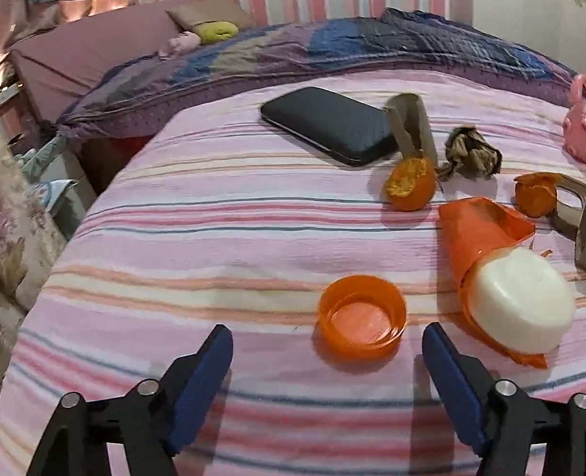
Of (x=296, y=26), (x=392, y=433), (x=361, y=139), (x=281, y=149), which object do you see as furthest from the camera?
(x=296, y=26)

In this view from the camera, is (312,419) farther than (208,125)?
No

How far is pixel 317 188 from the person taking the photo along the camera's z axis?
21.2 centimetres

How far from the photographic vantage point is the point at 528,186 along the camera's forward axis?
0.516 ft

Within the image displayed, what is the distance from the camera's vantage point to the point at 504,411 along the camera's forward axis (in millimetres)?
53

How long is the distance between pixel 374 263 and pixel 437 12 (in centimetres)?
285.2

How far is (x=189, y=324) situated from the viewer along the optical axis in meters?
0.146

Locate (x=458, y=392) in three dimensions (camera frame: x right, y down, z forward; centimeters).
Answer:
(4.9, 4.6, 7.0)

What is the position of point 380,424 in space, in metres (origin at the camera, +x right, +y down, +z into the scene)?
(0.032, 0.073, 0.096)

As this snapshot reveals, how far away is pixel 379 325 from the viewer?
0.127m

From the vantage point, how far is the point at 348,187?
209 millimetres

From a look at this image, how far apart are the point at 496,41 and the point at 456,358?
126.7cm

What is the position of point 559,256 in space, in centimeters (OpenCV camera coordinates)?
(16.6, 1.0, 13.0)

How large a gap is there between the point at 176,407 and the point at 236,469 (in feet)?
0.170

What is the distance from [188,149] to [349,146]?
0.552 ft

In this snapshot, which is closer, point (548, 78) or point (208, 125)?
point (208, 125)

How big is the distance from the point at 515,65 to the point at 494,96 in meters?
0.571

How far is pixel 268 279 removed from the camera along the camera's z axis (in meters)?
0.160

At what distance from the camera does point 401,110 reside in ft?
0.627

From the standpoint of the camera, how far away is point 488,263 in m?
0.109

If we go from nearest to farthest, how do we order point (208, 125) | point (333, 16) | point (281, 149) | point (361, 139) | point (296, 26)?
1. point (361, 139)
2. point (281, 149)
3. point (208, 125)
4. point (296, 26)
5. point (333, 16)

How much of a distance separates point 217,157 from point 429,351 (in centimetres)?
24.1

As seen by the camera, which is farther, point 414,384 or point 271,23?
point 271,23
